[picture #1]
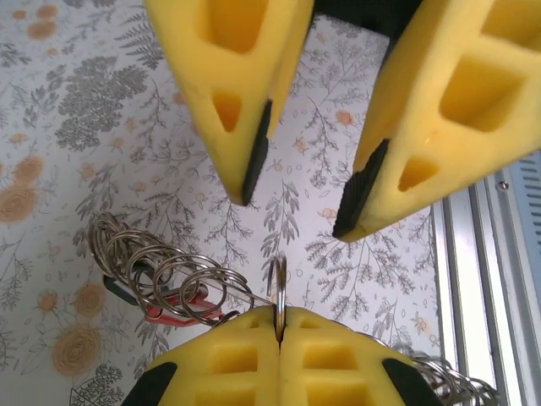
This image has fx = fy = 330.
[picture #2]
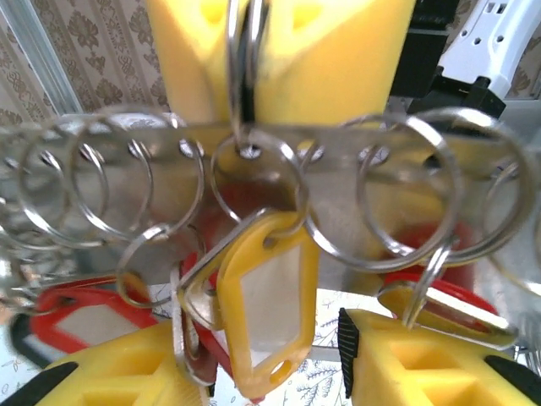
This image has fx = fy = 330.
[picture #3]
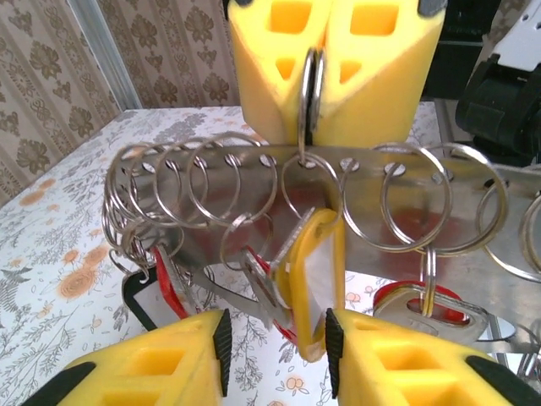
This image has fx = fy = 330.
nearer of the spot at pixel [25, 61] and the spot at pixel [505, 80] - The spot at pixel [505, 80]
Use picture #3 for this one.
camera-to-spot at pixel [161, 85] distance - 821 mm
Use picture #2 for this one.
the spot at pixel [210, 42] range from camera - 48 mm
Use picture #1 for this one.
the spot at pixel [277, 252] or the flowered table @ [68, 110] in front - The spot at pixel [277, 252]
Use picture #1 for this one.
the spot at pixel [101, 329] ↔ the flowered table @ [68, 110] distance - 270 mm
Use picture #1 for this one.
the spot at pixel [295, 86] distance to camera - 417 mm
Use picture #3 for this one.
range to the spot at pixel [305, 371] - 282 mm
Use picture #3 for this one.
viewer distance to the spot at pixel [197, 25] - 694 mm
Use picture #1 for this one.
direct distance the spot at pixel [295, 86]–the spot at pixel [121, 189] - 242 mm
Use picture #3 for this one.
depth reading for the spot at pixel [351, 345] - 69 mm
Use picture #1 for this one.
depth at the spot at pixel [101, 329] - 286 mm
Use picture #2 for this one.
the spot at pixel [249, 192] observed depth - 59 mm
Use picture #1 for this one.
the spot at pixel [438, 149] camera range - 52 mm
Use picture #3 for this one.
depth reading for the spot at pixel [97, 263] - 422 mm
